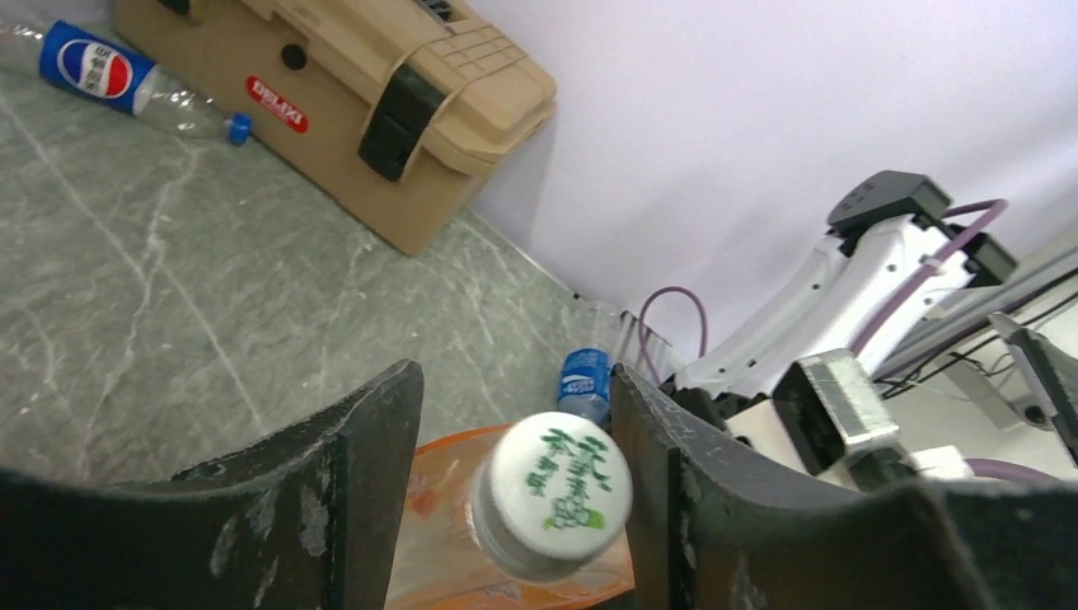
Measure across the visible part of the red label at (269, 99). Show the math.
Real size ≈ 7.8 cm
Opposite edges: (246, 81), (306, 128)
Apparent size = √((306 − 246)² + (128 − 81)²) = 76 px
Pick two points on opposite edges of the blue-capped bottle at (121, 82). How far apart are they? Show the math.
Real size ≈ 5.7 cm
Opposite edges: (112, 107), (134, 52)
Apparent size = √((134 − 112)² + (107 − 52)²) = 59 px
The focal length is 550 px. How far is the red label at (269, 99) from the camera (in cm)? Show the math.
Depth = focal length × real size ÷ apparent size = 550 × 7.8 ÷ 76 = 56.4 cm
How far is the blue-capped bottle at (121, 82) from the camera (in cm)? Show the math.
Depth = focal length × real size ÷ apparent size = 550 × 5.7 ÷ 59 = 53.1 cm
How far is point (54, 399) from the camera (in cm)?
36.3
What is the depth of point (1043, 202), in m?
0.622
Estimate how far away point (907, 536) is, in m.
0.036
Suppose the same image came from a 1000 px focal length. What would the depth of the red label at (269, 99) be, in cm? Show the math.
Depth = focal length × real size ÷ apparent size = 1000 × 7.8 ÷ 76 = 102.6 cm
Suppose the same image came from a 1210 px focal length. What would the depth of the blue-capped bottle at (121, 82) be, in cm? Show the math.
Depth = focal length × real size ÷ apparent size = 1210 × 5.7 ÷ 59 = 116.9 cm
